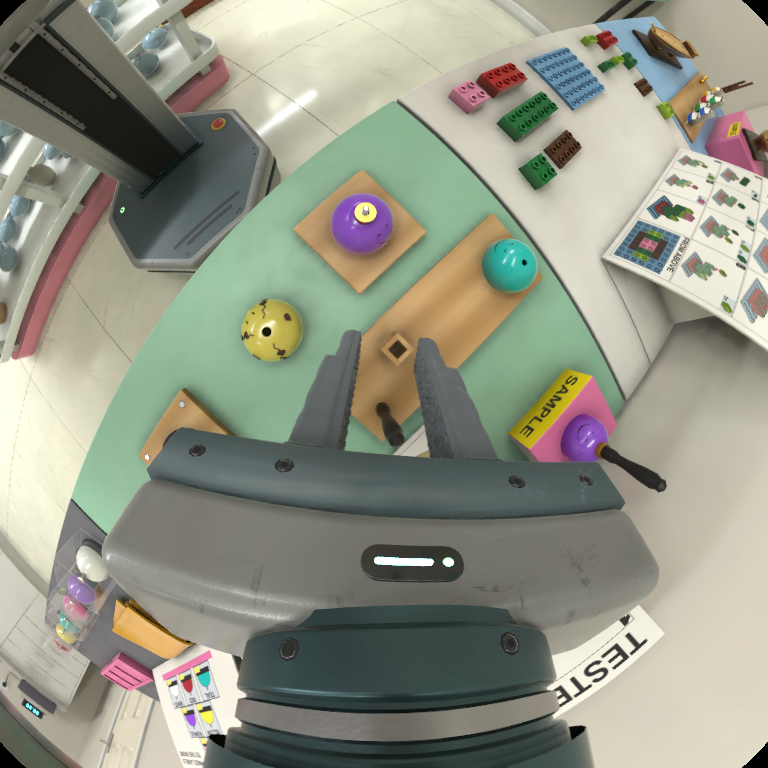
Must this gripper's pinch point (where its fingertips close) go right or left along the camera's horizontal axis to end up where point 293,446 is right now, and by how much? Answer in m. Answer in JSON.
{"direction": "left", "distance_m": 0.026}

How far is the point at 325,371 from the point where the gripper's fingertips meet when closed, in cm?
7.3

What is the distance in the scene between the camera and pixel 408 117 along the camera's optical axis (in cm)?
25.3

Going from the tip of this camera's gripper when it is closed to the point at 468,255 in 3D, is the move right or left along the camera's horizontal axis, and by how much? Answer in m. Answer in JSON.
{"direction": "right", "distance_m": 0.081}

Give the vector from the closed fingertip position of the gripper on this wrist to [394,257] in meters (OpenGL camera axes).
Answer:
(0.007, 0.096, -0.071)

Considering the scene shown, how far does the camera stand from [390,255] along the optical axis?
0.277 m

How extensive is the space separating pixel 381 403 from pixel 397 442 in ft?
0.262

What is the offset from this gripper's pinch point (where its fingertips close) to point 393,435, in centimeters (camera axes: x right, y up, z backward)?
(0.4, -6.0, -2.4)

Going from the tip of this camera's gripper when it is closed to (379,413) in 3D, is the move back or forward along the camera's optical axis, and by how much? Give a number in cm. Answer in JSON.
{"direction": "forward", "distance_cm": 8.5}

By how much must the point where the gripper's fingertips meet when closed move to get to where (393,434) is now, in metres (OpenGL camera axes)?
(0.004, -0.059, -0.024)

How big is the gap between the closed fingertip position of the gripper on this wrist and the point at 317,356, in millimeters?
113

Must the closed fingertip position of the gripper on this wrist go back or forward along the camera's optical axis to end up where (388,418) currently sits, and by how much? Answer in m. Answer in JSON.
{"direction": "forward", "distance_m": 0.055}

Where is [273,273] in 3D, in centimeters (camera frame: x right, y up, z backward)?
(-10.5, 10.5, -27.5)

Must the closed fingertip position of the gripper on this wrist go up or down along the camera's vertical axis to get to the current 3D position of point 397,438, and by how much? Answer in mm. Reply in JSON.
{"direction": "down", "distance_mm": 62}

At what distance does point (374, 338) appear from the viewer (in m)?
0.295

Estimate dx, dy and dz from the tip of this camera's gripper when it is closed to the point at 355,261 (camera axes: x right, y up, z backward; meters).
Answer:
(-0.029, 0.090, -0.067)

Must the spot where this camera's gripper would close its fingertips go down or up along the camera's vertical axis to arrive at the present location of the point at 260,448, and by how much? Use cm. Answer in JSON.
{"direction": "down", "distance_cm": 3.8}

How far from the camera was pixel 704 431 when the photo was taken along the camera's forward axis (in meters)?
0.237
